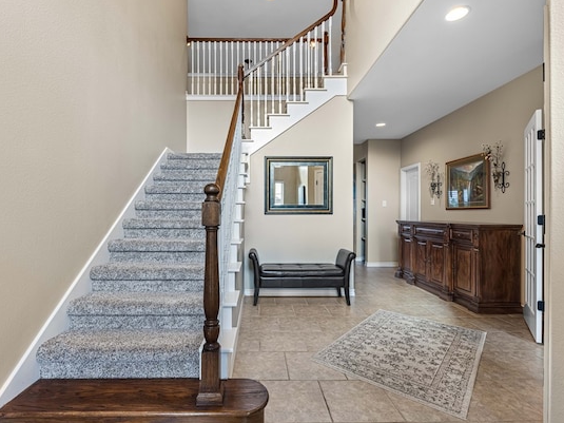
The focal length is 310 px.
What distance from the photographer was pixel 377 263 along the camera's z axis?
6.74 metres

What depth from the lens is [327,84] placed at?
4508 millimetres

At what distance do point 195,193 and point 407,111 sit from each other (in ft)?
11.8

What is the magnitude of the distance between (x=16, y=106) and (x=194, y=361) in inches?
65.4

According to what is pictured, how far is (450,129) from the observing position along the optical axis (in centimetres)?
521

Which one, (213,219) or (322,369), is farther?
(322,369)

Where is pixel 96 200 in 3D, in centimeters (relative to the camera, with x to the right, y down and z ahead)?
(-144, -8, 237)

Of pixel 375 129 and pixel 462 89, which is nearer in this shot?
pixel 462 89

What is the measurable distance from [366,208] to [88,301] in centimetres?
580

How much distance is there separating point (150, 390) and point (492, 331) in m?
3.18

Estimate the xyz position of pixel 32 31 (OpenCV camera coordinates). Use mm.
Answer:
(-1385, -998, 1681)

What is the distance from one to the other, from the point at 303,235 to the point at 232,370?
2.56 m

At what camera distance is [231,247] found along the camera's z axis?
2565mm

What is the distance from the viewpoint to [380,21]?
10.8 ft

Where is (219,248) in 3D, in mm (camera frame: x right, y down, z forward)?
(-442, 260, 2196)

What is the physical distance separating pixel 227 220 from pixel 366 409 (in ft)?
5.05

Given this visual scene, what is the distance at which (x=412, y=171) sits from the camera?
6532 millimetres

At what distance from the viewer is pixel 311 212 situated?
460cm

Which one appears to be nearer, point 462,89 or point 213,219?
point 213,219

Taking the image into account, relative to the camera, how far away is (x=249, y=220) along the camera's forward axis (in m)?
4.59

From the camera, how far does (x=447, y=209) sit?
5275mm

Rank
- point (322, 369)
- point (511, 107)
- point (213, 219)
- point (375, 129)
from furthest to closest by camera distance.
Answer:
point (375, 129), point (511, 107), point (322, 369), point (213, 219)

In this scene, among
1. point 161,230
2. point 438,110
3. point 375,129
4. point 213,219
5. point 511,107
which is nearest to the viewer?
point 213,219
